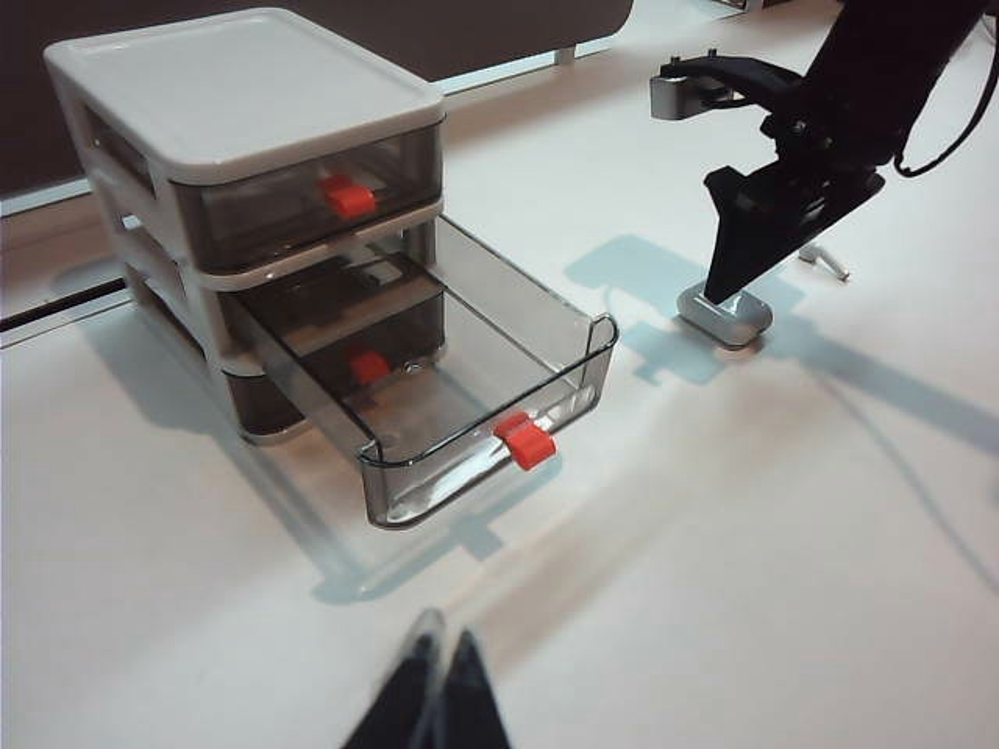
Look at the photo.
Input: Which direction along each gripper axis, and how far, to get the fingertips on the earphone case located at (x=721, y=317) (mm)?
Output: right 138 mm, down 106 mm, forward 348 mm
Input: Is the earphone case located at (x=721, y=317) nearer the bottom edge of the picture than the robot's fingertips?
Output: no
